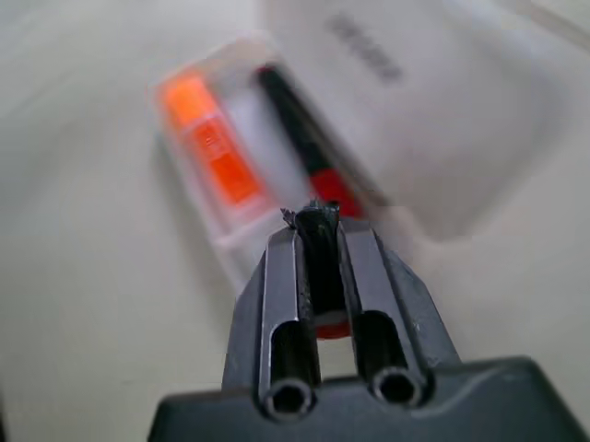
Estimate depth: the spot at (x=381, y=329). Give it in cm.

The spot at (x=381, y=329) sits about 7 cm away.

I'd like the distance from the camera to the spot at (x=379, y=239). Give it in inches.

Its depth is about 3 in.

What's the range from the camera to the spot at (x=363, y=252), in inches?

Approximately 3 in.

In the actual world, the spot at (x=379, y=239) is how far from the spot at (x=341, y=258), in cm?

Roughly 1 cm in a straight line.

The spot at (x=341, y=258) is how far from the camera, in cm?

8 cm or so.

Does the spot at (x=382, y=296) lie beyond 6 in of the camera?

Nope.

